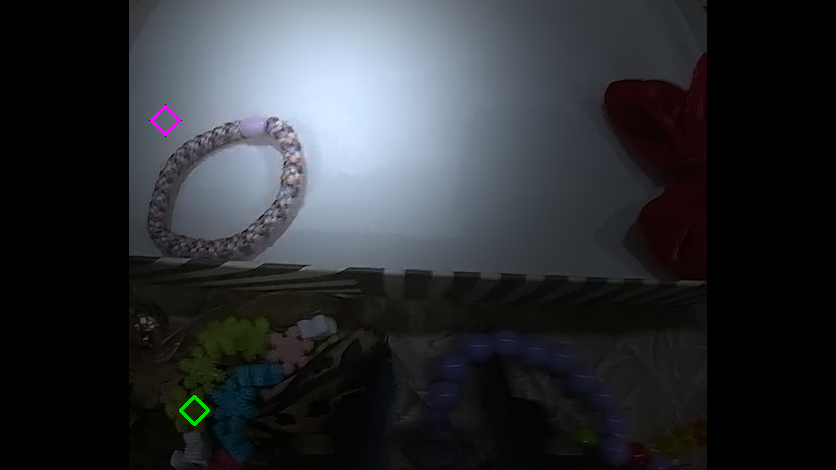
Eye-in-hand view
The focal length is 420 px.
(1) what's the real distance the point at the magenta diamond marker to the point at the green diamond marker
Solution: 0.113 meters
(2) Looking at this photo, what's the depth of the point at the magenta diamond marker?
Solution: 0.142 meters
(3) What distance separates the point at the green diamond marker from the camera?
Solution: 0.094 meters
